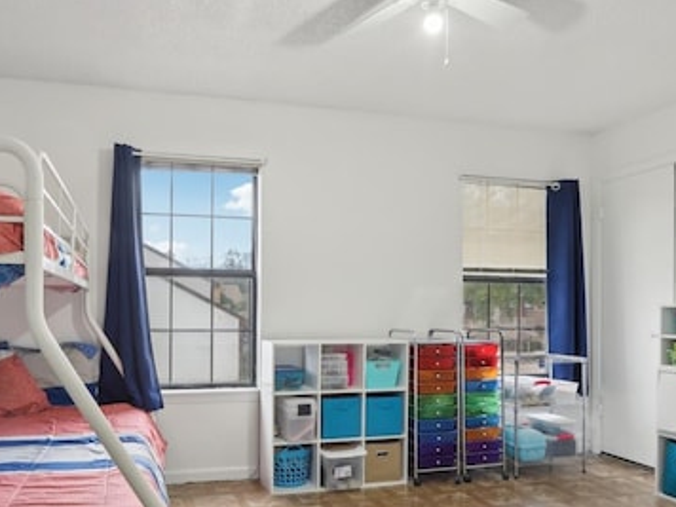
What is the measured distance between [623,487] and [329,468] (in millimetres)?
1935

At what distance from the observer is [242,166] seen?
13.4ft

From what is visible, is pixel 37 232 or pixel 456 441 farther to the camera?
pixel 456 441

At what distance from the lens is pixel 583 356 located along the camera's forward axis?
4.71m

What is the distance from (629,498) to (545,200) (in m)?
2.26

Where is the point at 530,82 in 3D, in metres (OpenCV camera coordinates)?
(1.17, -1.04, 3.97)

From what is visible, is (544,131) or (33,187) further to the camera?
(544,131)

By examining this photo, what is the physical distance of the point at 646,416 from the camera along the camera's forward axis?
14.6 ft

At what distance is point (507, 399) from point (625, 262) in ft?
4.50

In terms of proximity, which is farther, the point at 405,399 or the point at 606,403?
the point at 606,403

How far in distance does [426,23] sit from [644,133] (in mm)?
2757

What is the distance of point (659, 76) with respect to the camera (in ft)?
13.0

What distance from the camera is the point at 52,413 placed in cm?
321

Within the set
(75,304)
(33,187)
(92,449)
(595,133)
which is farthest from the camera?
(595,133)

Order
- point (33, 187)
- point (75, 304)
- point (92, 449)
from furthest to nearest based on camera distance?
point (75, 304) > point (92, 449) > point (33, 187)

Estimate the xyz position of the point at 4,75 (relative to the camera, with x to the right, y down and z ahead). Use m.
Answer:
(-2.04, -1.08, 3.53)

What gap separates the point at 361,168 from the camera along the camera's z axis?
4406mm

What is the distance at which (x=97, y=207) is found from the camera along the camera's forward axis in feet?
12.1

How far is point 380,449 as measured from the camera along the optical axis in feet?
12.6

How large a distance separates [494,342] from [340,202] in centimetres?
144

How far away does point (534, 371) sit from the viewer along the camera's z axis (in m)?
4.79

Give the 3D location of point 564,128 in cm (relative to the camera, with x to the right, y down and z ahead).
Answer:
(172, -94, 493)

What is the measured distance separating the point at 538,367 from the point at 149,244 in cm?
311
